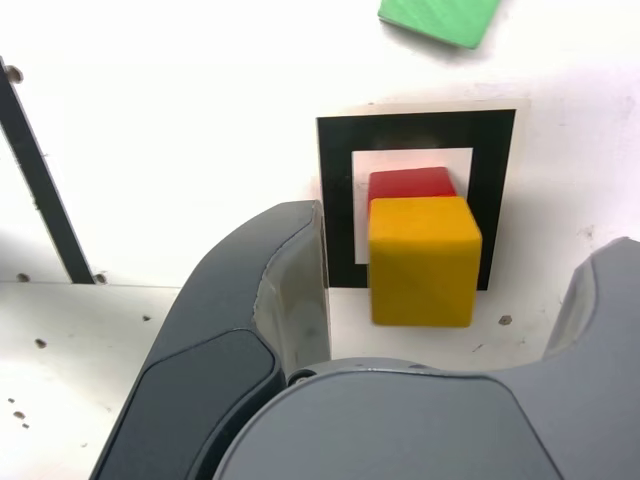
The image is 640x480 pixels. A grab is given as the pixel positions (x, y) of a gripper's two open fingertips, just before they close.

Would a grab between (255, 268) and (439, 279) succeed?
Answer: No

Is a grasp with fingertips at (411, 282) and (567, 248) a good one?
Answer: No

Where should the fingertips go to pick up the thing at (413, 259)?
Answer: [[346, 249], [490, 245]]

